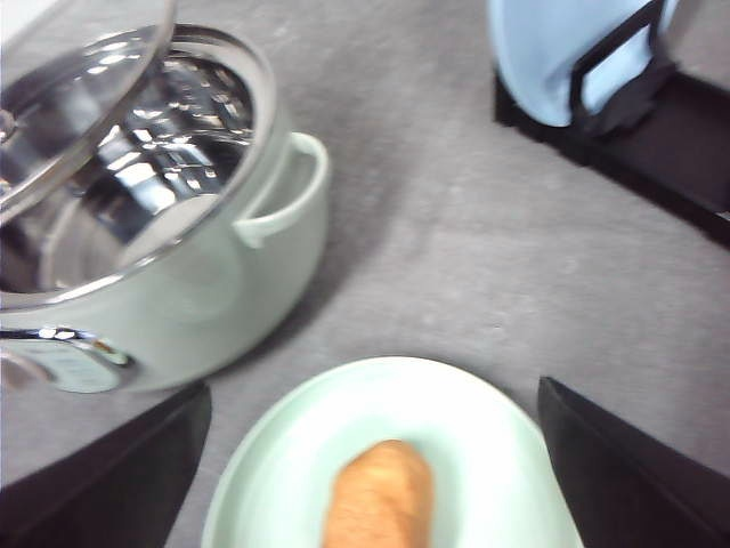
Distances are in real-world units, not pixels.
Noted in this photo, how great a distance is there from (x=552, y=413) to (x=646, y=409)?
22.9 cm

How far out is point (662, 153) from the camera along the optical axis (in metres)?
0.394

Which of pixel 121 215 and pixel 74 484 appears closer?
pixel 74 484

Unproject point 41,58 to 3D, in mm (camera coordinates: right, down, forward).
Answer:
(-434, -278, 671)

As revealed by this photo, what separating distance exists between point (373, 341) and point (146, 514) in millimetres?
270

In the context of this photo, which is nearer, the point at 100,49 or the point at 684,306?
the point at 684,306

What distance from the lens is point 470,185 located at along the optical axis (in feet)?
1.381

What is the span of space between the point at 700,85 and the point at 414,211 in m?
0.246

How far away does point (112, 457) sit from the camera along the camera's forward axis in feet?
0.286

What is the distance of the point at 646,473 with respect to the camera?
8.4 cm

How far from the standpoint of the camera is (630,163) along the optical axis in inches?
14.77

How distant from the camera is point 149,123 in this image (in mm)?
420

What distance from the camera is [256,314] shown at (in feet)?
1.081

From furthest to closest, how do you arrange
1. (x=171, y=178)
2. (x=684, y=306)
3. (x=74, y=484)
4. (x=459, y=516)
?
(x=171, y=178) > (x=684, y=306) > (x=459, y=516) > (x=74, y=484)

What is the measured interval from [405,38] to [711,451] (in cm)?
45.7

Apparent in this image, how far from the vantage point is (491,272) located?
0.374 m

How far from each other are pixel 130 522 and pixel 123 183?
399 mm

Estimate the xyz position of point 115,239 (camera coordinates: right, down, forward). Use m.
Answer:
(-0.210, -0.027, 0.419)

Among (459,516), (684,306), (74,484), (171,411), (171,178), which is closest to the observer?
(74,484)

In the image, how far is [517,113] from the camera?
16.85 inches

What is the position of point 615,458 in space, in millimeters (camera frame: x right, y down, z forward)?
(43, 33, 92)

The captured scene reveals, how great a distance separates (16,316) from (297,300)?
0.162 m

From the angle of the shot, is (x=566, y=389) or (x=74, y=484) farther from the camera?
(x=566, y=389)
